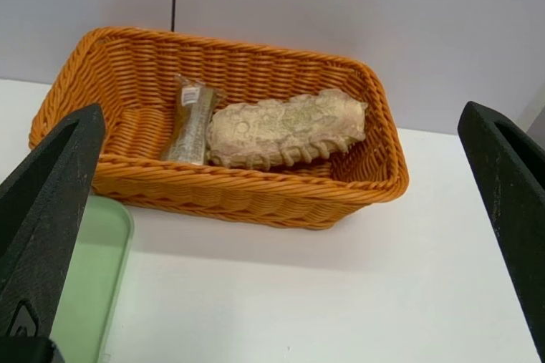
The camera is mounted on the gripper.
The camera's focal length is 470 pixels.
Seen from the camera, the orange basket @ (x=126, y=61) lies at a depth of 47.9 cm.
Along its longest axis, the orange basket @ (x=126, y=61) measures 29.5 cm.
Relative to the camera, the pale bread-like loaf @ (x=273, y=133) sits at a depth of 42.7 cm.
